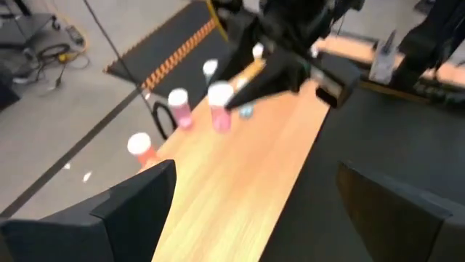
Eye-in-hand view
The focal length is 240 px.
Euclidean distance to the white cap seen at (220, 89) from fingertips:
13.8 centimetres
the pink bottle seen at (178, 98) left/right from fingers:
Left: 8.9 centimetres
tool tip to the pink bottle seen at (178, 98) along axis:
22.7 centimetres
